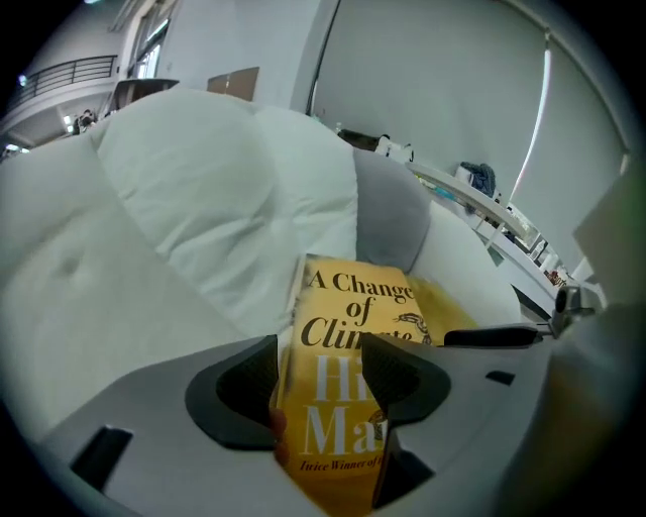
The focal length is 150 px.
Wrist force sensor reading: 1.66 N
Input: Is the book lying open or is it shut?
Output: The book is shut, with its front cover showing.
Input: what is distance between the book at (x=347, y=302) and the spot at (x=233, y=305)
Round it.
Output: around 12 cm
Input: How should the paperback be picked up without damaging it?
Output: Grip it firmly but gently across its closed covers so the pages don't bend or fan out.
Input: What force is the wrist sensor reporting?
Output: The wrist force sensor is reporting 1.66 N.
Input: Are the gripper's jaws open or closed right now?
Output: The gripper is partly open, with a gap between its two black fingers.
